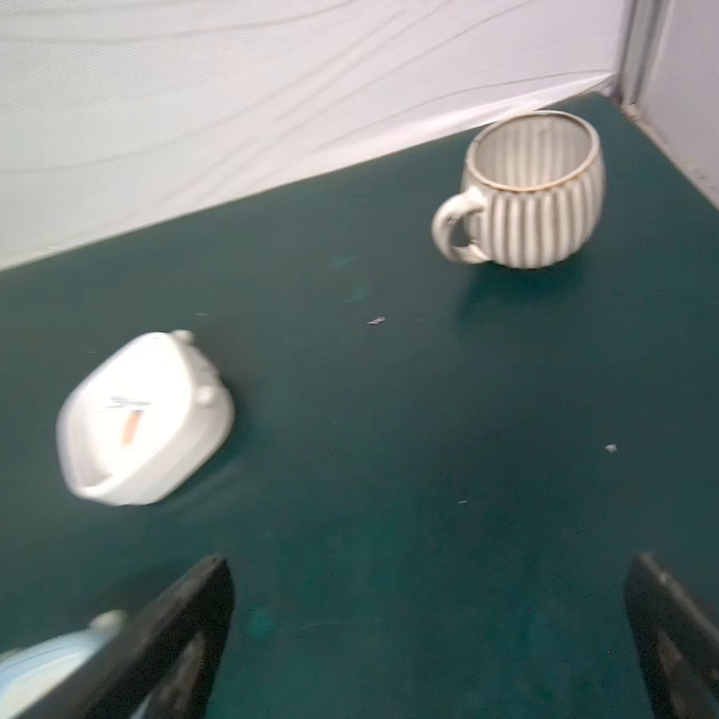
Operator: Test: the striped mug seen at [531, 192] width greater than 140 mm?
A) Yes B) No
Robot: B)
Operator: I'd like the distance from the camera to the blue alarm seen at [21, 678].
A) 99 mm B) 764 mm C) 196 mm D) 387 mm
Robot: C)
Operator: Determine the distance from the striped mug seen at [531, 192] to the blue alarm seen at [21, 678].
A) 376 mm B) 534 mm
Robot: A)
Operator: Where along the depth axis is the white alarm seen at [142, 418], counting from the camera?
A) 274 mm B) 501 mm
Robot: A)
